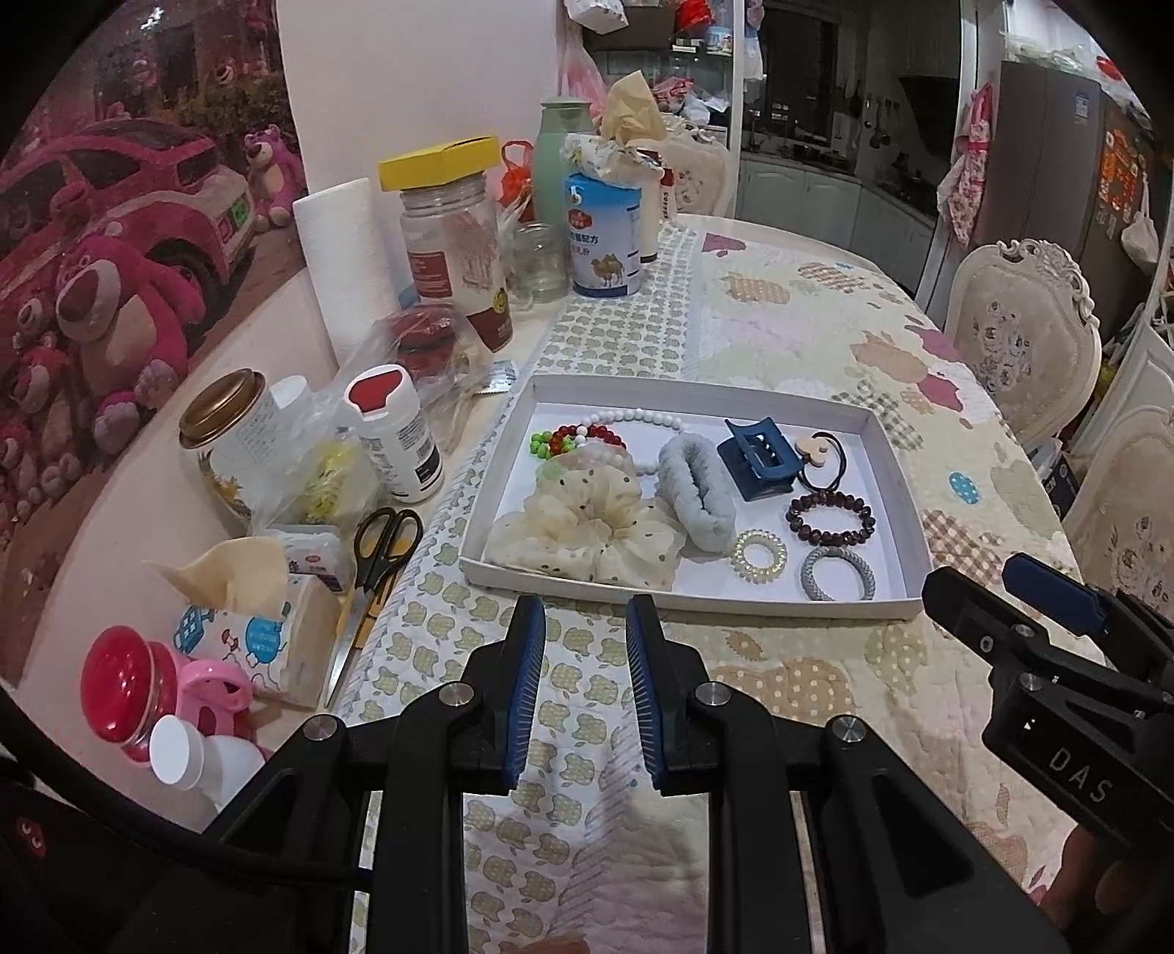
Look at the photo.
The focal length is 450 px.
**In the wrist camera image, does the grey-blue scrunchie located at (696,487) need to be moved right or left to be at the white tray located at (892,505)?**
right

**Say right or left: which way should the paper roll move to be centred horizontally in this photo?**
right

**To put the cream scrunchie located at (588,535) at the paper roll, which way in the frame must it move? Answer with up or down.**
up

**On the image's horizontal axis, does the cream scrunchie located at (588,535) fall left or right of the paper roll?**
right

**Image question: is the paper roll up or down from the grey-blue scrunchie located at (696,487)?**
up

